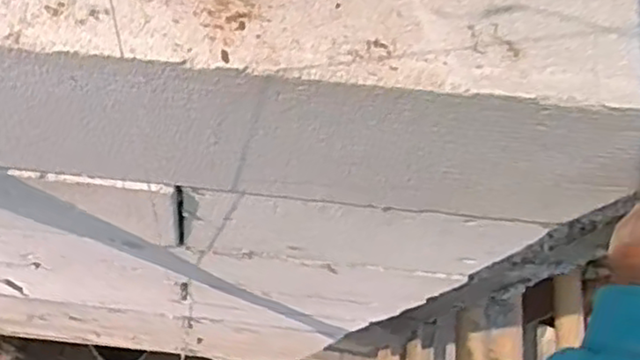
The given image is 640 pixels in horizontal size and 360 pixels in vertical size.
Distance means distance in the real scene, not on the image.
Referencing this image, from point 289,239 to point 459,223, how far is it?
16.8 cm

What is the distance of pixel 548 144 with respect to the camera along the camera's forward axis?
1.349ft

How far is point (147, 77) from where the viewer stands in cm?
34.3

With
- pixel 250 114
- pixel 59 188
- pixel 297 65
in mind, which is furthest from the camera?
pixel 59 188

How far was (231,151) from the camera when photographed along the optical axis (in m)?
0.444

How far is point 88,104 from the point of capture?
1.238 ft

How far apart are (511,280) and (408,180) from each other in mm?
869

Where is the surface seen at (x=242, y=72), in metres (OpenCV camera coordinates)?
(-0.039, -0.053, 0.337)

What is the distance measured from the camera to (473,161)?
0.449 metres

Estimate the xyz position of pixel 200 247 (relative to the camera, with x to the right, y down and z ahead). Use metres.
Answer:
(-0.124, 0.070, 0.693)

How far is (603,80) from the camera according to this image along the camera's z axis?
36.7 centimetres

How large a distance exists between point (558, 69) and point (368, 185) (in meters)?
0.169

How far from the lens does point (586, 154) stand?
0.427 meters

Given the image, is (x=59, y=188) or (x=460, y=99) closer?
(x=460, y=99)

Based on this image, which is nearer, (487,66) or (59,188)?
(487,66)

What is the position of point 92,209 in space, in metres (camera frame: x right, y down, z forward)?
(-0.197, 0.026, 0.570)

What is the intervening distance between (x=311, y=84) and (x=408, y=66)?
0.154 feet

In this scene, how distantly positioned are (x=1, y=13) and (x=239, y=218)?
1.034 ft

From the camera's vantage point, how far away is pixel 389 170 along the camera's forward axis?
0.469m

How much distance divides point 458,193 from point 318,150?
0.412ft

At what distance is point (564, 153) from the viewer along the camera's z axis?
0.426m

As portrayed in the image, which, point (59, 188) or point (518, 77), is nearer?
point (518, 77)

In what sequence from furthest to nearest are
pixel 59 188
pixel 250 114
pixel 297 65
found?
pixel 59 188 → pixel 250 114 → pixel 297 65
